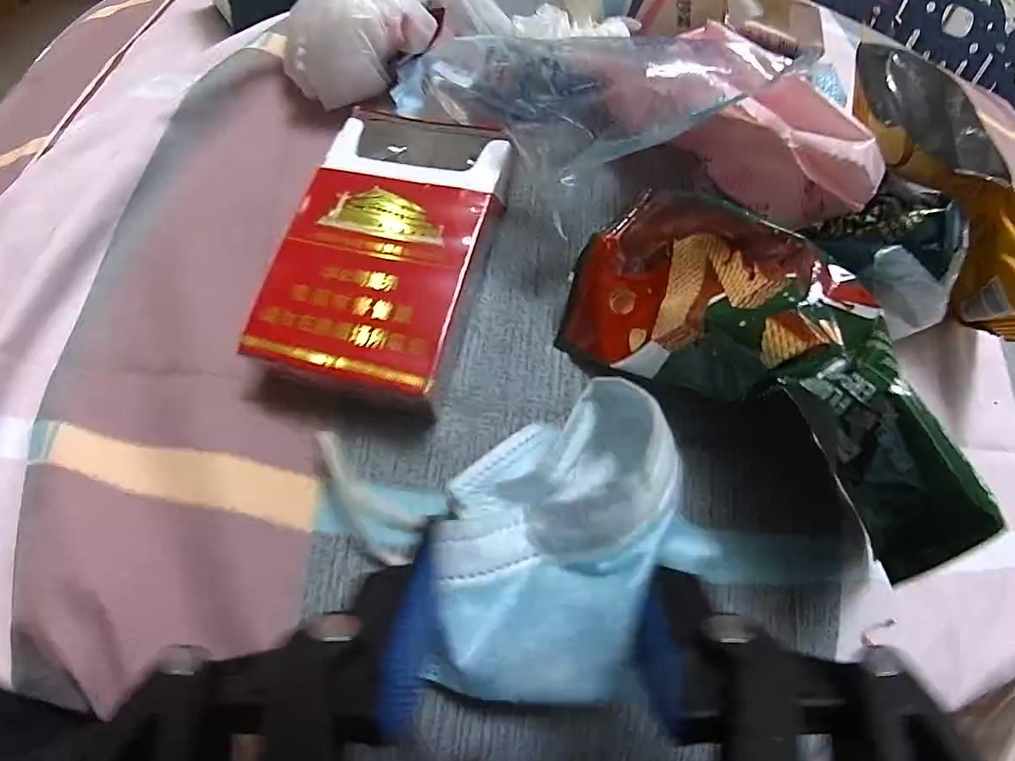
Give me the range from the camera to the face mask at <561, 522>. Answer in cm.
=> 11.0
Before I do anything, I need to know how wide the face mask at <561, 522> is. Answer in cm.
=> 5.1
